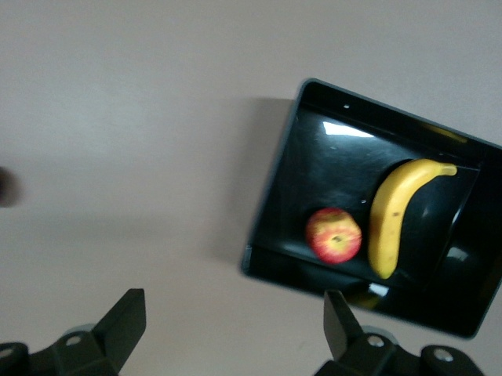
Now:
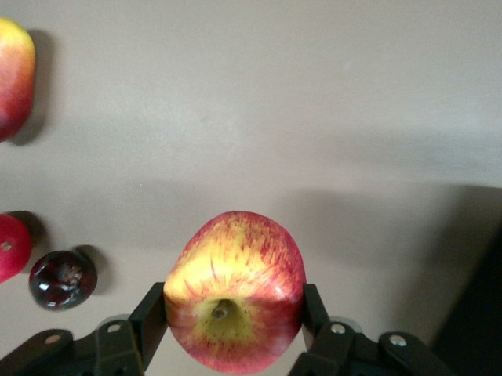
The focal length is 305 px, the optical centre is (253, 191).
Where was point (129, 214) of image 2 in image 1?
[26, 138]
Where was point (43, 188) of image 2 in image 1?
out of view
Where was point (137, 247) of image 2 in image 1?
[35, 163]
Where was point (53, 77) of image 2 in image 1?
out of view
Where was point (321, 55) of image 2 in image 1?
[153, 13]
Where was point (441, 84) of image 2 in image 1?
[233, 32]
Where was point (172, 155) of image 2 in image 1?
[56, 90]
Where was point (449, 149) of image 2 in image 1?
[245, 74]
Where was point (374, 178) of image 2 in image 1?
[200, 98]
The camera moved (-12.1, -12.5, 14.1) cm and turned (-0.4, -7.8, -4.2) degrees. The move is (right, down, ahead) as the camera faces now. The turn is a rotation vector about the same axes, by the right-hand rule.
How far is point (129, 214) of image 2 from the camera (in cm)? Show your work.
Match in image 1: (26, 138)
Lens distortion: small
With the camera's turn undone = (26, 138) rotated by (0.4, 7.8, 4.2) degrees = (89, 127)
Shift in y = 127 - 214 = -87 px
Pixels from centre = 127 - 191 = -64 px
Depth = (focal length · move down - pixels from centre · move ahead) / shift = (305 · (-12.5) - (-64) · 14.1) / (-87) = (-3812.5 - (-902.4)) / (-87) = -2910.1 / (-87) = 33.4 cm
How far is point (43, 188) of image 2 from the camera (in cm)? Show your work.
Match in image 1: out of view, so can't triangulate
Depth by eye ≈ 33.1 cm
